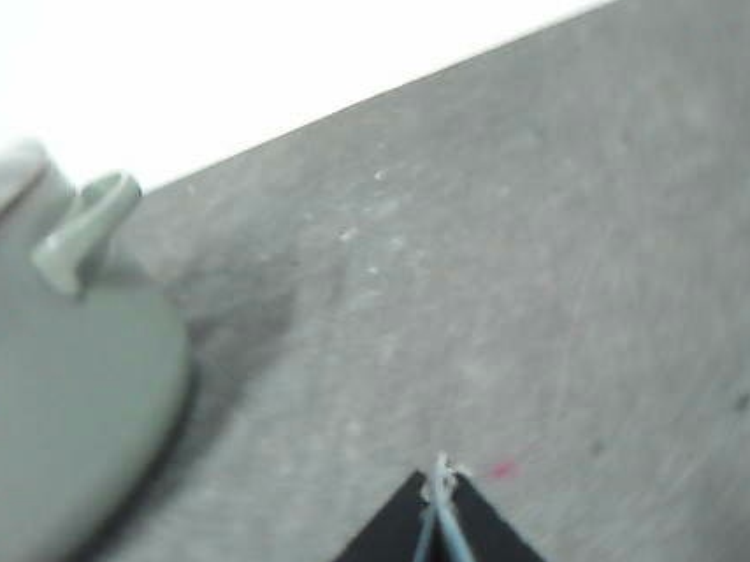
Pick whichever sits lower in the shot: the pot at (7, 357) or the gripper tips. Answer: the gripper tips
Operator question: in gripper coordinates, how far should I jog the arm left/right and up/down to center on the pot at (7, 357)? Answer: left: 17.6 centimeters, then down: 5.3 centimeters
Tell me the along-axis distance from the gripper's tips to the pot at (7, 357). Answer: 18.2 centimeters
